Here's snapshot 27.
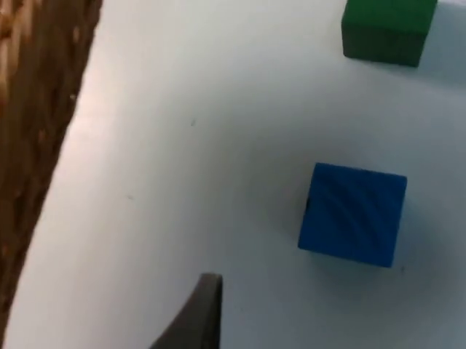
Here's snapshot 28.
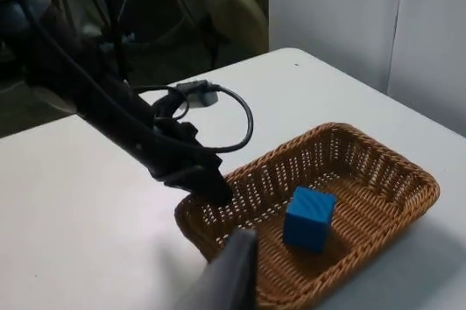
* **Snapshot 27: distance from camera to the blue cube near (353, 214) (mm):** 237
